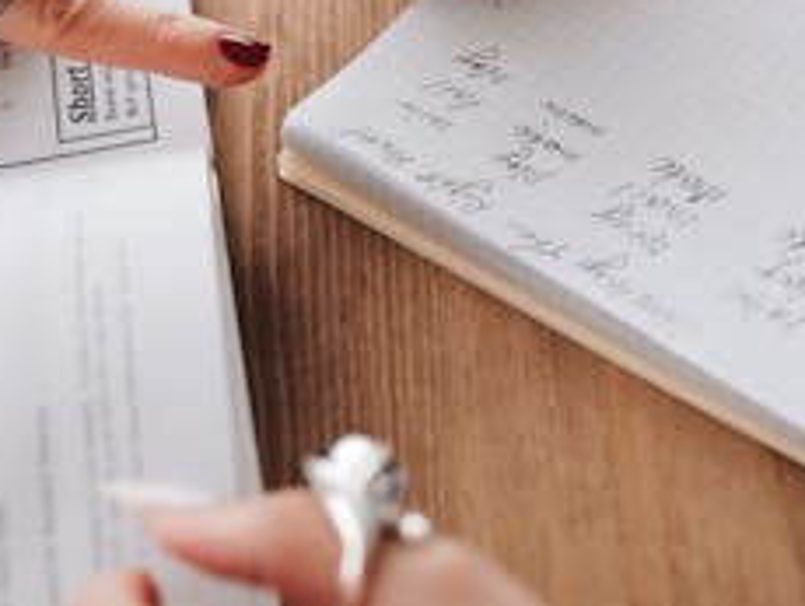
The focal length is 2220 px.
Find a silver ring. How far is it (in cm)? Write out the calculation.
Location: (362, 506)
Opposite edges: (355, 436), (358, 604)
Size in the image = √((358 - 355)² + (604 - 436)²) = 168 px
True size ≈ 3.1 cm
Distance = focal length · true size / size in the image = 2220 · 3.1 / 168 = 41.0 cm
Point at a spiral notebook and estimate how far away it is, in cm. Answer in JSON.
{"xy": [771, 75], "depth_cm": 50.0}
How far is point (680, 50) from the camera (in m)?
0.507
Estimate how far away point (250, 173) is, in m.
0.509
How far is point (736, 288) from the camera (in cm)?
47.1
